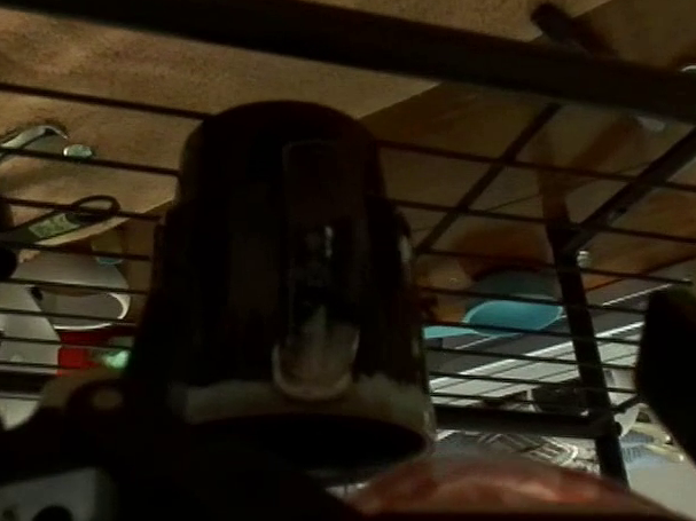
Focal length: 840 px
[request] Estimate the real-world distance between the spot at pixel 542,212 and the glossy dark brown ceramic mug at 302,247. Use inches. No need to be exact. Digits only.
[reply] 16
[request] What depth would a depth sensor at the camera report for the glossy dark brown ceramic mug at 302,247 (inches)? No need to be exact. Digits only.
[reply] 7
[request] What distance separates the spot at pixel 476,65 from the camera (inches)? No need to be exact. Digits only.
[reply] 8
